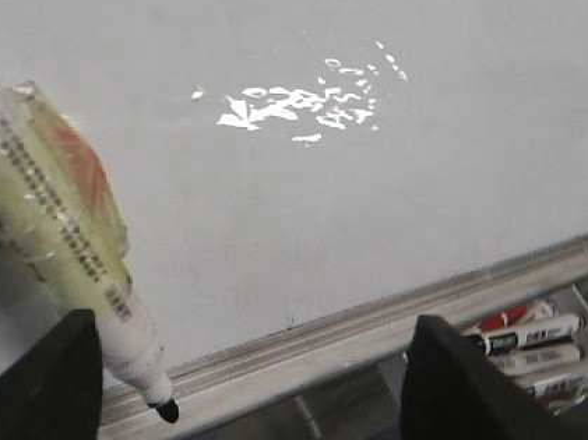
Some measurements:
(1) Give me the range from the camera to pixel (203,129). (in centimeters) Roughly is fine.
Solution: 17 centimeters
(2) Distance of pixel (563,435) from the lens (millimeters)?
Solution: 83 millimeters
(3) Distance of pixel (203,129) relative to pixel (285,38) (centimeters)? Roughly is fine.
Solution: 4 centimeters
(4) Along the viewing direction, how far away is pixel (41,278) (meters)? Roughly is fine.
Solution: 0.14 meters
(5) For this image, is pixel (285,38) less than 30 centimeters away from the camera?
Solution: yes
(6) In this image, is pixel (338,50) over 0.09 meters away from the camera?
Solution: yes
